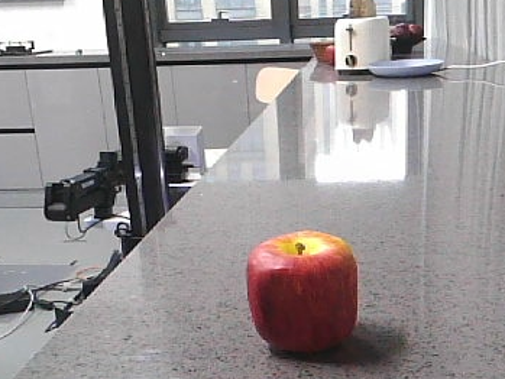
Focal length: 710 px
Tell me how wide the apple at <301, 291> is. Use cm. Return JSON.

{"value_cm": 6.5}

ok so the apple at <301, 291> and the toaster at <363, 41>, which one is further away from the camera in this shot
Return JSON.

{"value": "toaster"}

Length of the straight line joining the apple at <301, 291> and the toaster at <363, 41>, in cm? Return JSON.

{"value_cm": 188.9}

